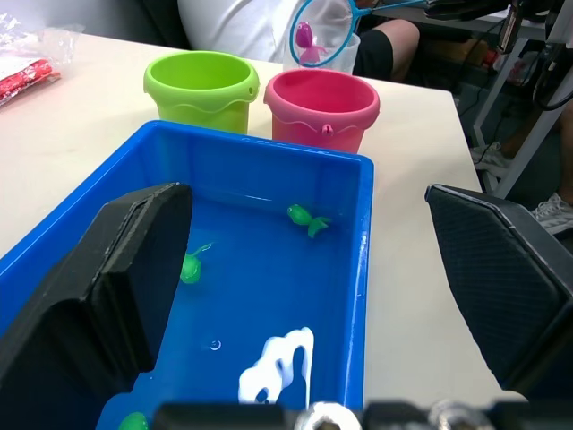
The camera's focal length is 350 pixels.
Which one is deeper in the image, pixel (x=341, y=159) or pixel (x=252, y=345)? pixel (x=341, y=159)
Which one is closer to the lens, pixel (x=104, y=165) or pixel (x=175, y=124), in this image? pixel (x=104, y=165)
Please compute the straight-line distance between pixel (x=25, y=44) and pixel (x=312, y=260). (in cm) 66 cm
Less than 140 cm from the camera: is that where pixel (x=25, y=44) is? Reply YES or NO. YES
